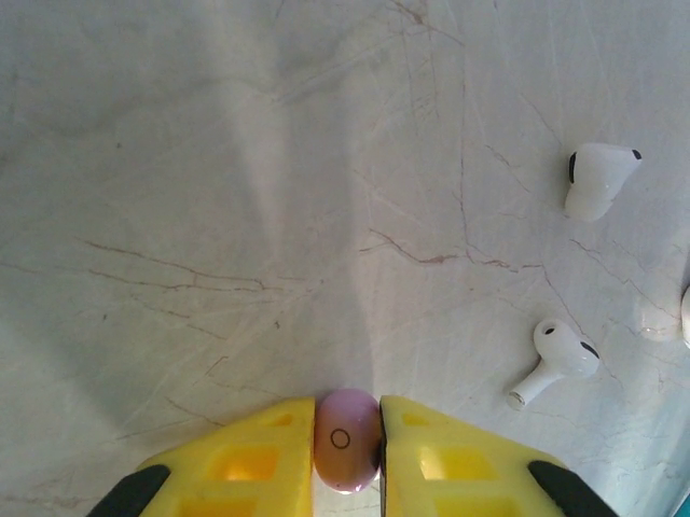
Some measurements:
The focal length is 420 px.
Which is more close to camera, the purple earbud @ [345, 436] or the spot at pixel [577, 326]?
The purple earbud @ [345, 436].
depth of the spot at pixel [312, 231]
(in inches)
3 inches.
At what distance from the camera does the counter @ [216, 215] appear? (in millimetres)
74 millimetres.
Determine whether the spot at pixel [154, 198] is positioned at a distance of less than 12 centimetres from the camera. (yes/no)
Yes.
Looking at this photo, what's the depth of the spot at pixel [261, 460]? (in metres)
0.07 metres.
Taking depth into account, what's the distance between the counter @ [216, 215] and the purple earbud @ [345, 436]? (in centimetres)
5 centimetres.
